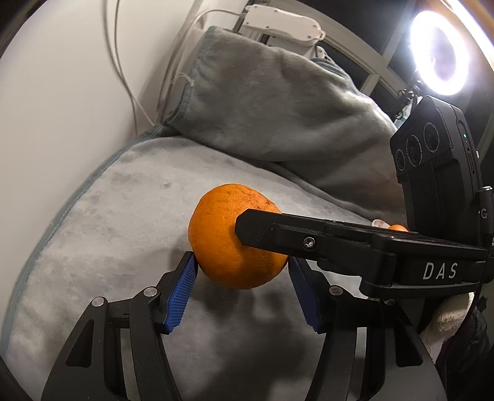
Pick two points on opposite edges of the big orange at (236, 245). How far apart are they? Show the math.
Physical span: about 6.9 cm
Endpoints: (228, 183), (243, 288)
Span in pixels = sqrt((243 - 228)^2 + (288 - 183)^2) = 106 px
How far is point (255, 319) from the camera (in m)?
0.139
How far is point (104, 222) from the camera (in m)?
0.140
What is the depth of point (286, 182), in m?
0.317
